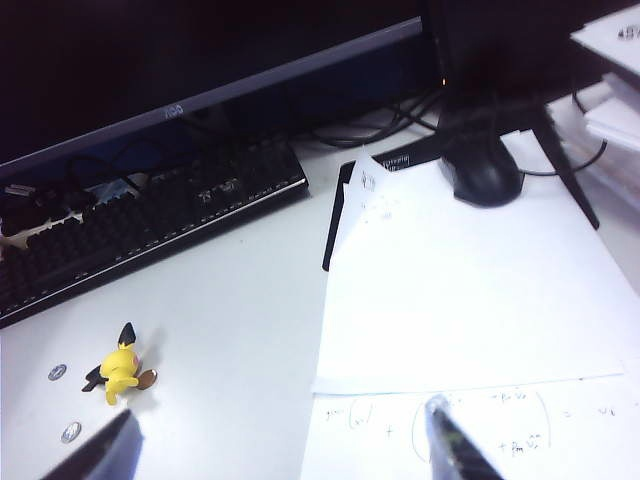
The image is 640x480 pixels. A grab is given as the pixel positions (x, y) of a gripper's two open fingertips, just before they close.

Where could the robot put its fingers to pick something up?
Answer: [[98, 379], [151, 351]]

